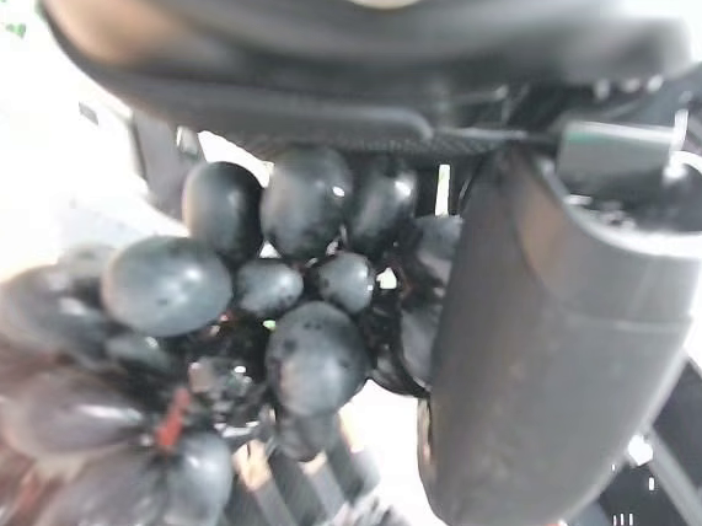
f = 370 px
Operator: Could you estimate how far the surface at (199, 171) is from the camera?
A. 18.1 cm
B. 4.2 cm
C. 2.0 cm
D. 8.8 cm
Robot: D.
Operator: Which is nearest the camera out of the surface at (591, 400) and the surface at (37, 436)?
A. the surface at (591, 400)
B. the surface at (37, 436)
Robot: A.
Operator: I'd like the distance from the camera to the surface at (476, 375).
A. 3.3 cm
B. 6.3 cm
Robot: B.
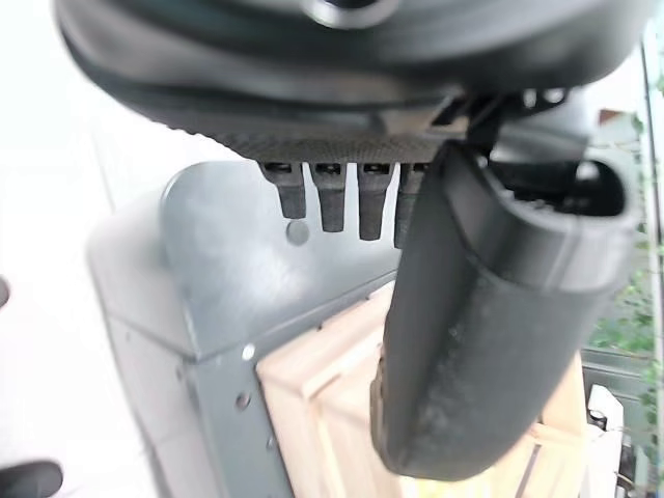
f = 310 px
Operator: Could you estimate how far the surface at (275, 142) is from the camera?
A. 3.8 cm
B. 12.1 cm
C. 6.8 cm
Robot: C.
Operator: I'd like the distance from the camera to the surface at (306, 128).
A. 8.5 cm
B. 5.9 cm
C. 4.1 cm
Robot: B.
